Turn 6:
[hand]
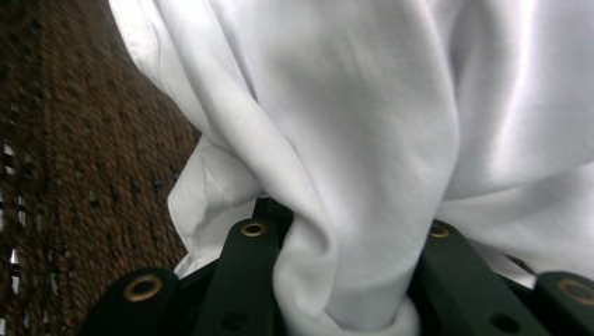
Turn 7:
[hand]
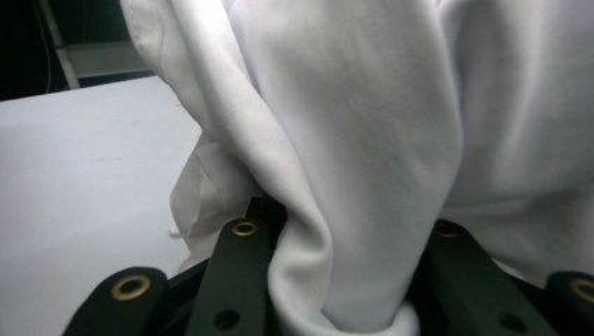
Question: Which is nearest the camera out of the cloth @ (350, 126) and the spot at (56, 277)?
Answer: cloth @ (350, 126)

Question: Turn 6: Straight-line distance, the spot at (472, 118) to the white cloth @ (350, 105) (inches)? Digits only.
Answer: 1.1

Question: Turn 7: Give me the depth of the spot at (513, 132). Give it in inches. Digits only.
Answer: 2.5

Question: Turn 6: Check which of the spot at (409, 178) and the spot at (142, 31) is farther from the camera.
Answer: spot at (142, 31)

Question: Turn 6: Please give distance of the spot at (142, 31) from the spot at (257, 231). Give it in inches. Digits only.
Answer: 2.5

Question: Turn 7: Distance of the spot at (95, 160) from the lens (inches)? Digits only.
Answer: 10.8

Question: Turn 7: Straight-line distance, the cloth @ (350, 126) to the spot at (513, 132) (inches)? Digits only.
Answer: 1.4

